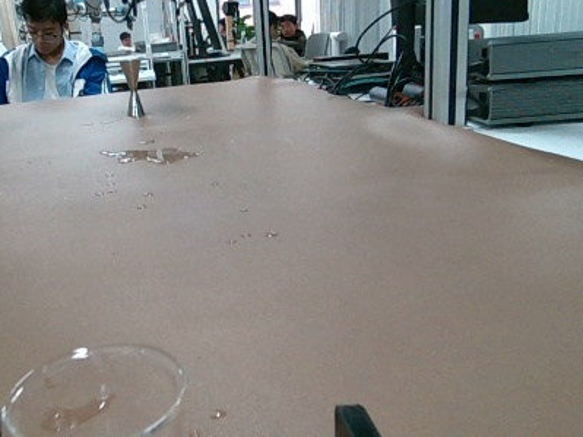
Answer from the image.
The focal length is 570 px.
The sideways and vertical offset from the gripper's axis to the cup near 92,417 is 37 mm left and 36 mm down.
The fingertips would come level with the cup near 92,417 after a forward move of 68 mm.
